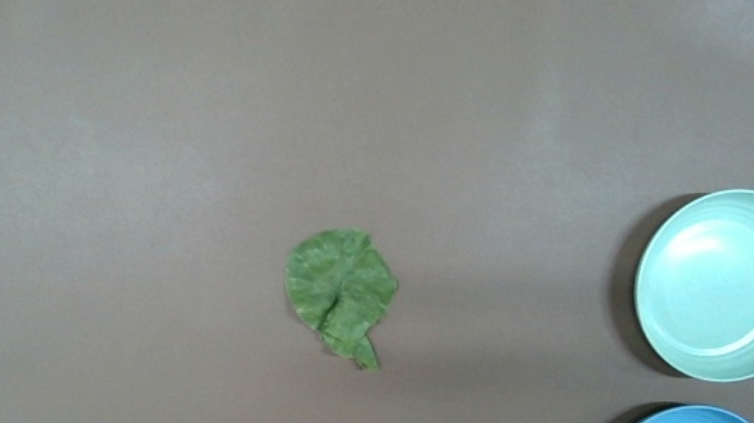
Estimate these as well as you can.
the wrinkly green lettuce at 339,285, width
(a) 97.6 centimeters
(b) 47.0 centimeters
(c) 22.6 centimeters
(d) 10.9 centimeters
d
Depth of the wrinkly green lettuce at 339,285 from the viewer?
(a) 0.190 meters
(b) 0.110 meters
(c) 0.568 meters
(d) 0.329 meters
c
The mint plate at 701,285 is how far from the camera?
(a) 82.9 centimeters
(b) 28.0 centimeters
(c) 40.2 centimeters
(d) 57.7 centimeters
d
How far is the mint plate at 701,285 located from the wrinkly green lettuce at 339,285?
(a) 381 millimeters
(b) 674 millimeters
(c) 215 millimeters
a
